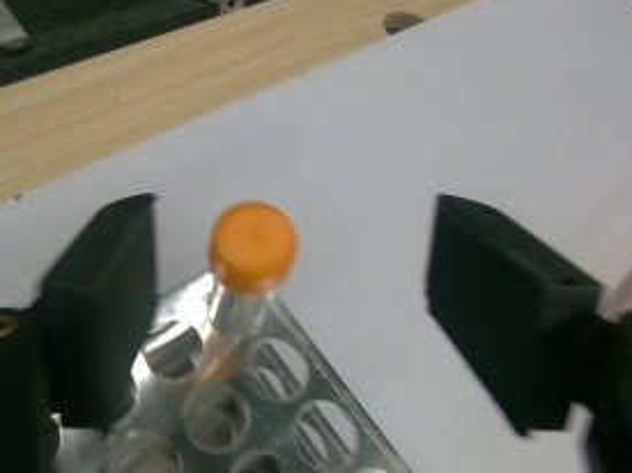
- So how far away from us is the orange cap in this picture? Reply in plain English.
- Roughly 0.120 metres from the viewpoint.
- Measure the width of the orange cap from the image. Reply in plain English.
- Best guess: 0.021 metres.
